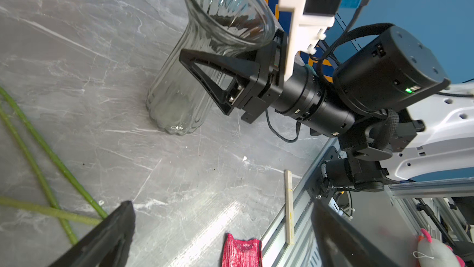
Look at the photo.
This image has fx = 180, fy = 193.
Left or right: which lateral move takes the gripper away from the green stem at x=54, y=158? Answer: Right.
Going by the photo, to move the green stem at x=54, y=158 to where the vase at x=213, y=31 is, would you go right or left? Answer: Right.
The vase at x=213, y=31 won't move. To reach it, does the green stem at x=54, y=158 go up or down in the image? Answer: Up.
